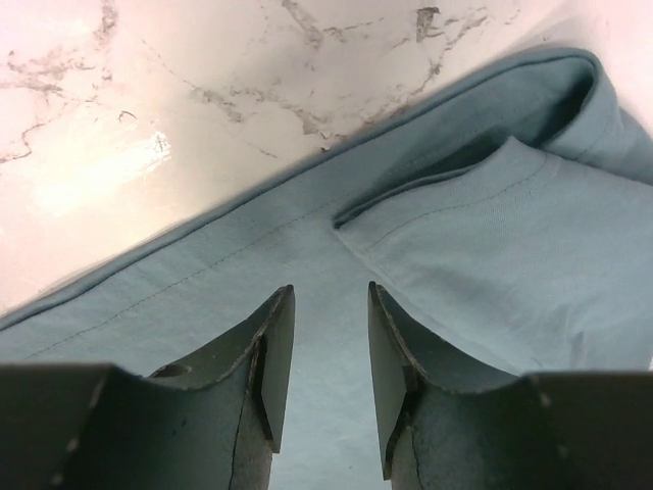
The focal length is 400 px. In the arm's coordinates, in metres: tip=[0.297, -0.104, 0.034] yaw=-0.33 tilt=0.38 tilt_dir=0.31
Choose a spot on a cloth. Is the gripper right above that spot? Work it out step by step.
Cloth: pixel (497, 204)
Spot straight below the gripper: (310, 257)
Error right in the picture ≈ 0.067 m
Error up in the picture ≈ 0.026 m
Picture right, in the arm's axes = (cos(yaw), sin(yaw)) = (cos(-0.33), sin(-0.33)) = (0.946, -0.324)
Picture up, in the arm's axes = (-sin(yaw), cos(yaw)) = (0.324, 0.946)
Move = error right × picture right + error up × picture up = 0.067 × (0.946, -0.324) + 0.026 × (0.324, 0.946) = (0.072, 0.003) m
New position = tip + move = (0.297, -0.104) + (0.072, 0.003) = (0.369, -0.101) m
Distance to move = √(0.072² + 0.003²) = 0.072 m
Lined up (within 0.02 m)? 0.072 ≥ 0.02, so no
